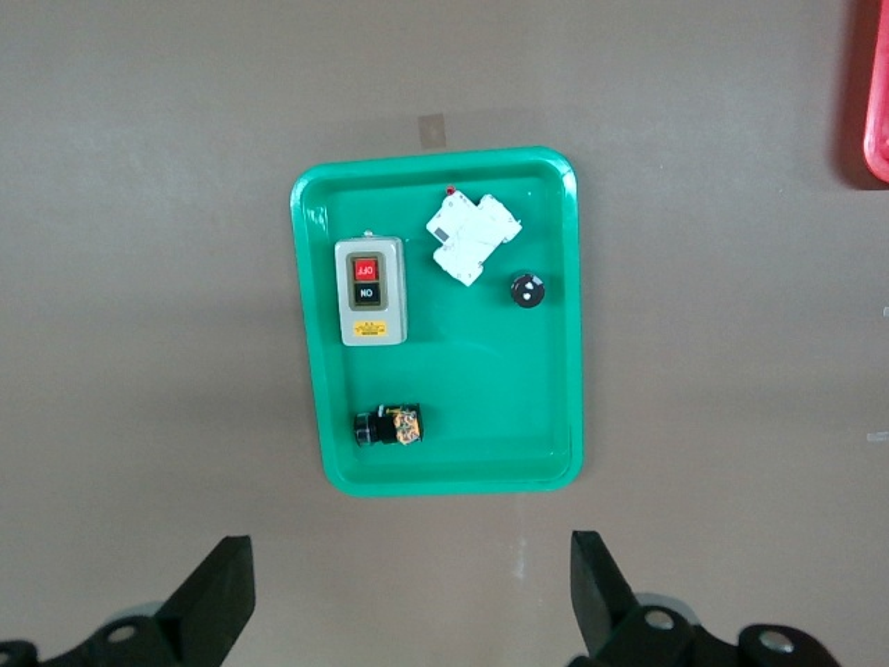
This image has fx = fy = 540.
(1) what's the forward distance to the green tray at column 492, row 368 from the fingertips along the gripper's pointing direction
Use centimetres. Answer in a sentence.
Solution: Measured along the approach axis, the fingertips are short of the green tray at column 492, row 368 by 38.4 centimetres.
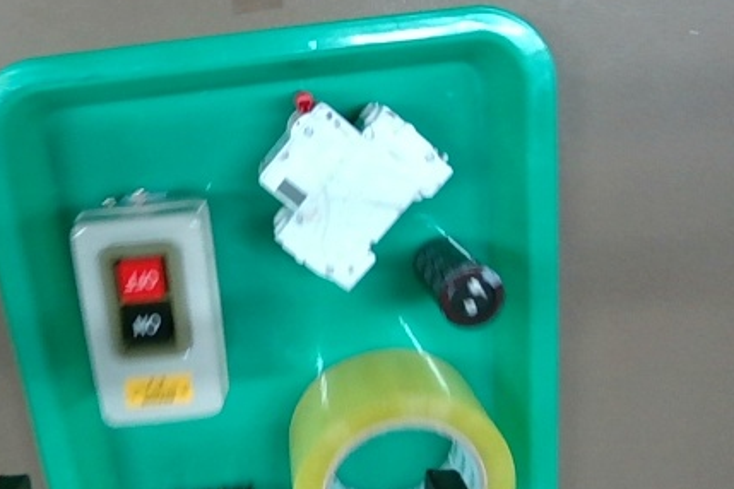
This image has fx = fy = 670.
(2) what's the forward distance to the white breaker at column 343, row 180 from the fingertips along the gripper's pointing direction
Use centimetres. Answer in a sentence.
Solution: Measured along the approach axis, the fingertips are short of the white breaker at column 343, row 180 by 13.8 centimetres.
